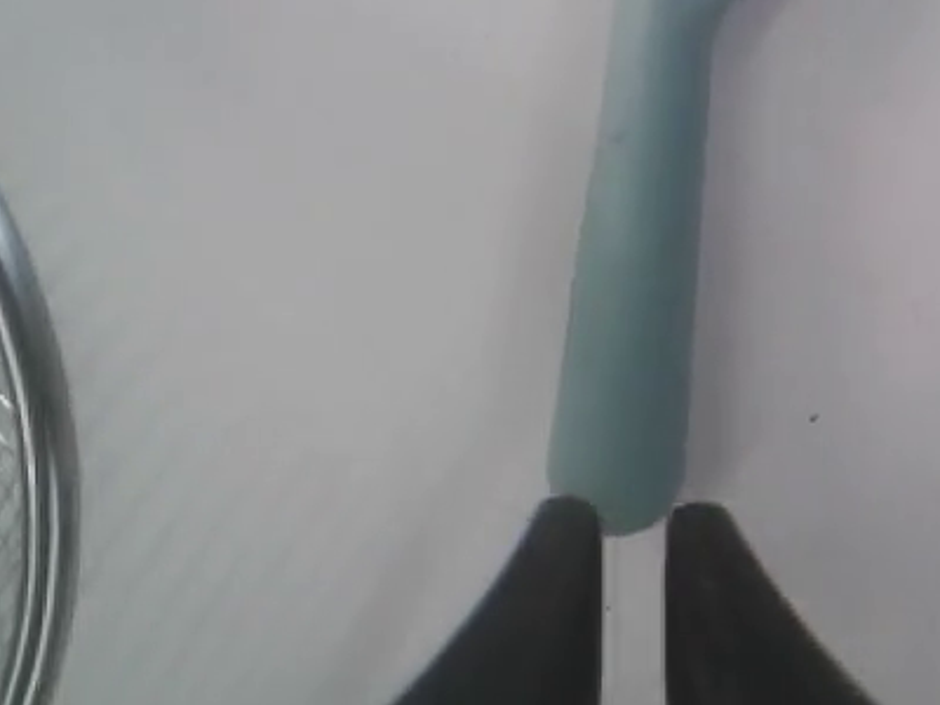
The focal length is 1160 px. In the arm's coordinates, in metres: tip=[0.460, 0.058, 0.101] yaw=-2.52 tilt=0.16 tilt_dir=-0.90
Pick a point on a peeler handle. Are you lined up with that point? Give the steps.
Peeler handle: at (638, 290)
Where the gripper would land: (625, 381)
Error right in the image ≈ 0.001 m
Error up in the image ≈ 0.015 m
Image right, in the arm's axes = (cos(yaw), sin(yaw)) = (cos(-2.52), sin(-2.52)) = (-0.813, -0.582)
Image up, in the arm's axes = (-sin(yaw), cos(yaw)) = (0.582, -0.813)
Move = error right * image right + error up * image up = 0.001 * (-0.813, -0.582) + 0.015 * (0.582, -0.813) = (0.008, -0.013) m
Goal = tip + move = (0.460, 0.058) + (0.008, -0.013) = (0.468, 0.045) m
Length of the move = sqrt(0.008^2 + (-0.013)^2) = 0.015 m
Lined up (within 0.02 m)? 0.015 < 0.02, so yes
